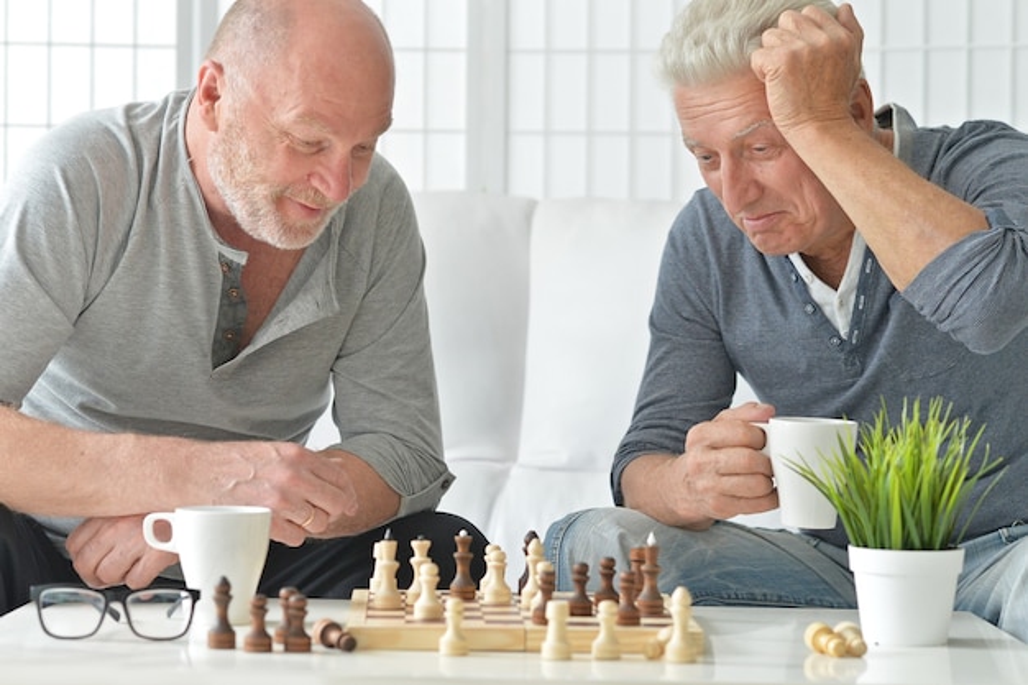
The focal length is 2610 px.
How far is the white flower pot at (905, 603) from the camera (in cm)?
213.4
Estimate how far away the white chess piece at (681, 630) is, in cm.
206.7
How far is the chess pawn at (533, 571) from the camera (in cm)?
226.6
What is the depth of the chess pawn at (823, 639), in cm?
209.1
